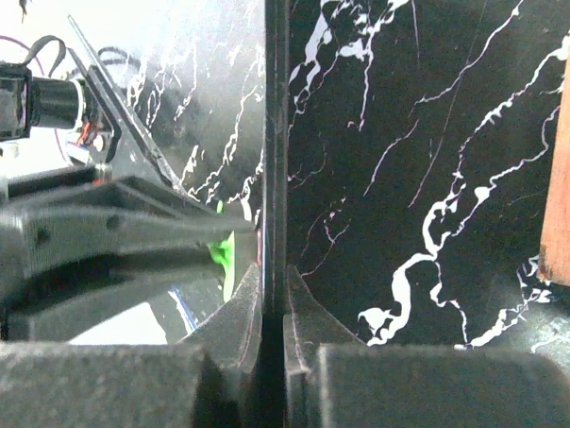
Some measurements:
Q1. Compared with the point at x=259, y=176, is the point at x=456, y=247 closer to the camera? Reply YES or NO.
A1. YES.

Q2. Find the distance between the point at x=141, y=196 and the camera. I need it in cm.
A2. Around 21.4 cm.

Q3. What's the distance from my viewpoint to the point at x=475, y=208, in cm?
A3. Around 20.4 cm.

Q4. Roughly how far is the point at x=456, y=247 from the point at x=516, y=94 in the actual scene, in cm?
A4. Around 7.8 cm.

Q5. I'd like the distance from the camera to the point at x=226, y=194. I need it in cm.
A5. Around 34.2 cm.

Q6. What's the range from the camera to the point at x=516, y=94, in cm?
A6. Around 18.8 cm.

Q7. i need the depth for the point at x=500, y=305
I need it in cm.
A7. Around 19.9 cm.

